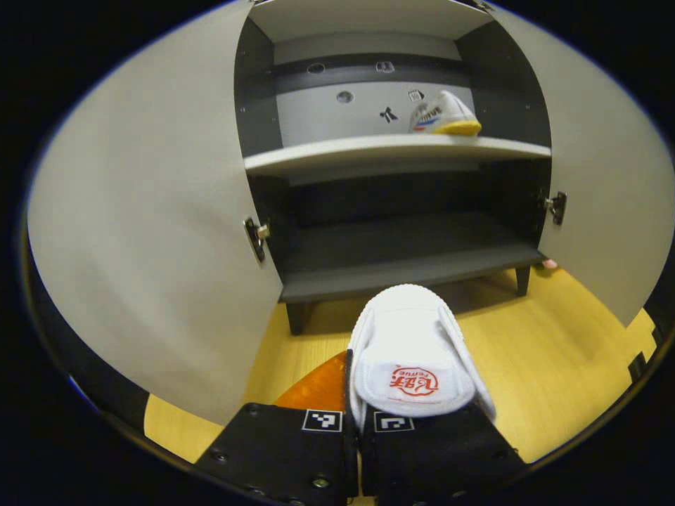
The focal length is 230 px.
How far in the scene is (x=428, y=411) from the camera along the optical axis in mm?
64

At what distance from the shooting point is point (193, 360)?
0.416 feet

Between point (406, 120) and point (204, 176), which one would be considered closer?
point (204, 176)

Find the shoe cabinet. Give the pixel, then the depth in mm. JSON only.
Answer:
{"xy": [396, 147], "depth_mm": 225}

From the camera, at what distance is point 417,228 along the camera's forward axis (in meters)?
0.406

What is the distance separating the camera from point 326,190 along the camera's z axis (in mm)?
469

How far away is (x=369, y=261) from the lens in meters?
0.336

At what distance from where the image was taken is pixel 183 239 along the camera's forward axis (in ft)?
0.471

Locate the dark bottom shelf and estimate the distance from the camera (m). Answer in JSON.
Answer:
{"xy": [403, 260], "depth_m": 0.321}

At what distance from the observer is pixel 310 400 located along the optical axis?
0.264 feet

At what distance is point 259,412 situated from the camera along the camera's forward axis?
64mm

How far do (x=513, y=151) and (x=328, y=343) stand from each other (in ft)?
1.485

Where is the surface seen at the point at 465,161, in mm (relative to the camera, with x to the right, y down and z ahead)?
(273, -231, 397)

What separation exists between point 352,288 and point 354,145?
0.651 ft

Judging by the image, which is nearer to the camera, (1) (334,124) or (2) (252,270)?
(2) (252,270)

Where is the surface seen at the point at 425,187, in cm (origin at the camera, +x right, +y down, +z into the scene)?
(19.2, -16.6, 45.3)

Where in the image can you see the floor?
(550, 351)

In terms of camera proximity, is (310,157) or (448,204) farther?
(448,204)

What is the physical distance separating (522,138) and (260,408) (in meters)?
0.506

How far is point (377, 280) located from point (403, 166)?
0.982 ft

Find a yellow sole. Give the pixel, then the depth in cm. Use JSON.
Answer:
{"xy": [462, 128], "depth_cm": 18.9}
